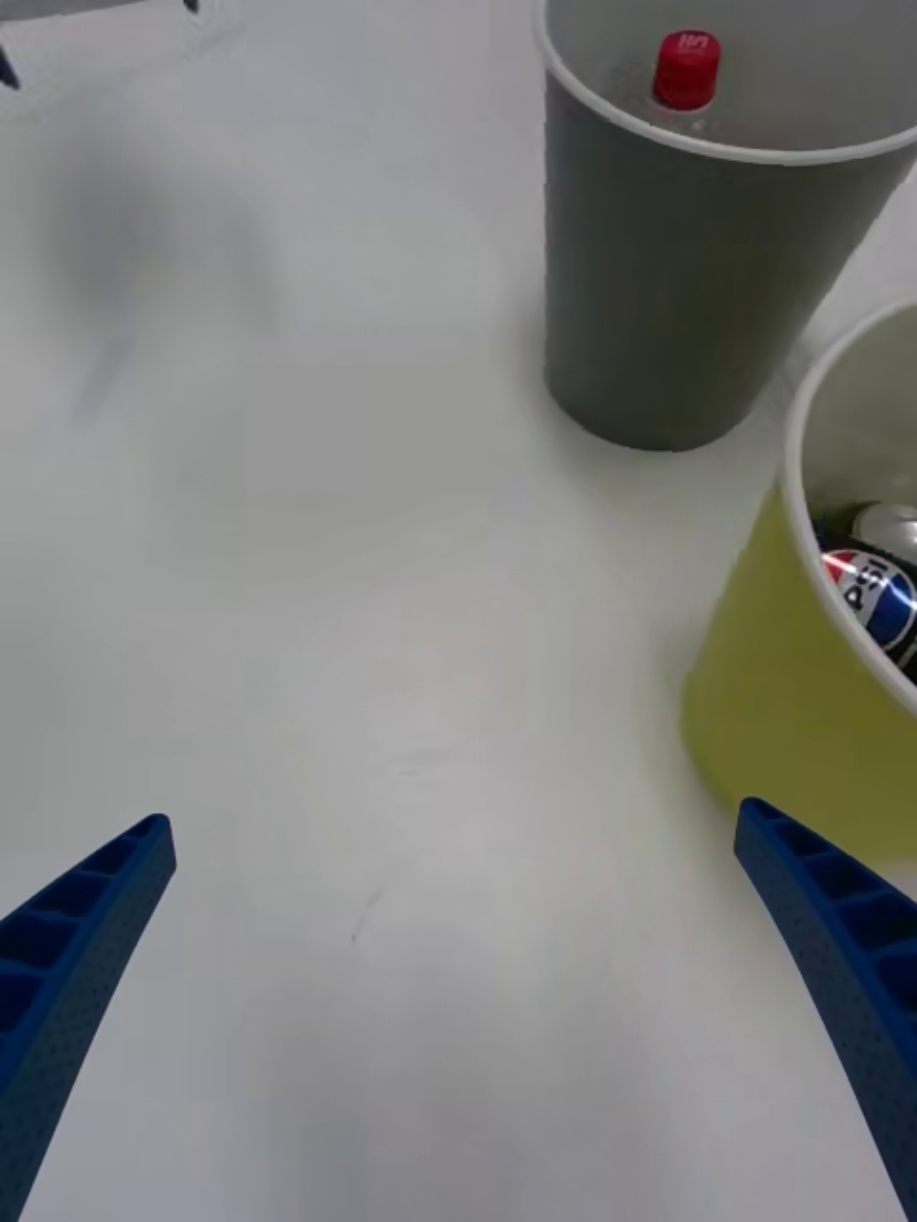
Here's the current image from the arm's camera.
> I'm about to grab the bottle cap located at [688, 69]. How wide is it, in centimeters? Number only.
3.2
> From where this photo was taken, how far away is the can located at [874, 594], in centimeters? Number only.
32.7
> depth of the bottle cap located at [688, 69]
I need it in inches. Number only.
14.5
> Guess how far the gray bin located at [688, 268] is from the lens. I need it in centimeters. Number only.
37.1
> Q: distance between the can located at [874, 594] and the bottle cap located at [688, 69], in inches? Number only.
10.8
